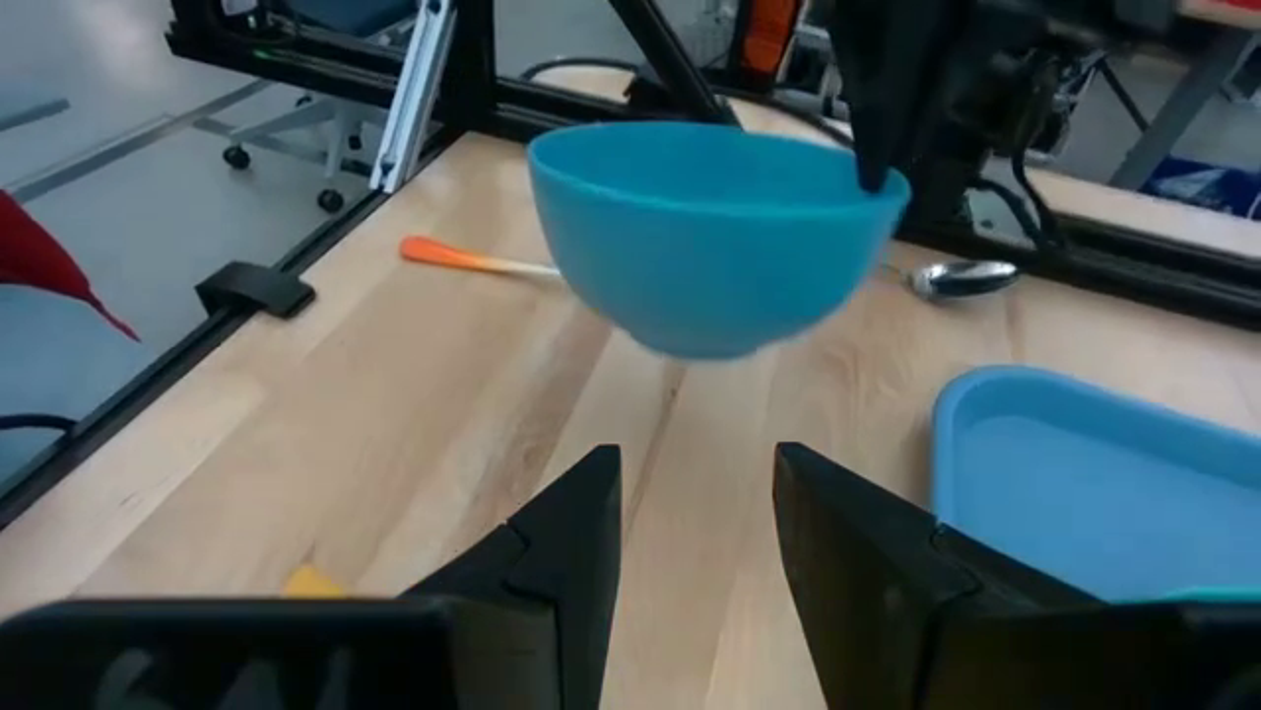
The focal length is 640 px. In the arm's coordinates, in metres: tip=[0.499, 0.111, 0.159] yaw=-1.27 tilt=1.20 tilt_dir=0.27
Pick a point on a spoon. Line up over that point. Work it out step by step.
Spoon: pixel (962, 281)
Where the gripper would land: below the image
Offset right in the image ≈ 0.216 m
Offset up in the image ≈ 0.273 m
Image right, in the arm's axes = (cos(yaw), sin(yaw)) = (cos(-1.27), sin(-1.27)) = (0.296, -0.955)
Image up, in the arm's axes = (-sin(yaw), cos(yaw)) = (0.955, 0.296)
Move = offset right * image right + offset up * image up = 0.216 * (0.296, -0.955) + 0.273 * (0.955, 0.296) = (0.325, -0.125) m
Goal = tip + move = (0.499, 0.111) + (0.325, -0.125) = (0.824, -0.014) m
Distance to move = sqrt(0.325^2 + (-0.125)^2) = 0.348 m
Lined up already (within 0.02 m)? 0.348 >= 0.02, so no
